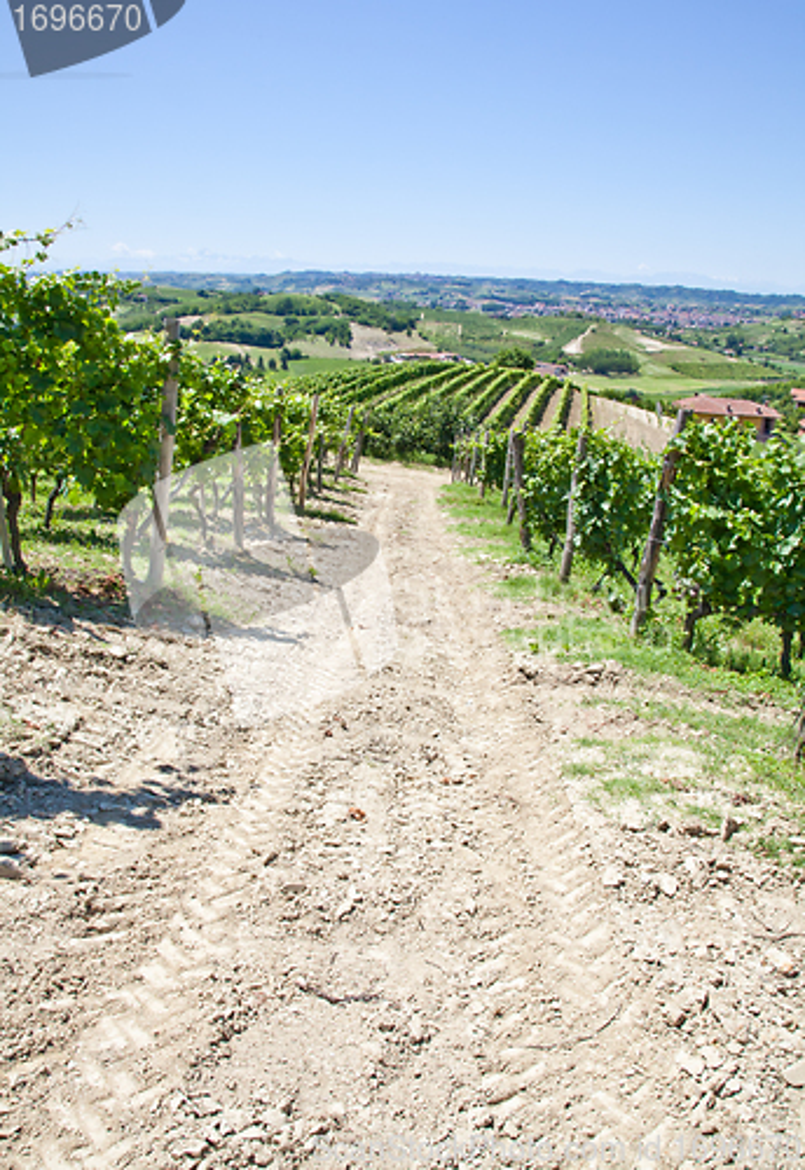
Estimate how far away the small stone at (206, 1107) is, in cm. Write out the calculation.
Opposite edges: (186, 1105), (223, 1107)
Actual size: about 13.0 cm
Size in pixels = sqrt((223 - 186)^2 + (1107 - 1105)^2) = 37 px
Focal length: about 720 px
Depth = focal length * actual size / size in pixels = 720 * 13.0 / 37 = 253.0 cm
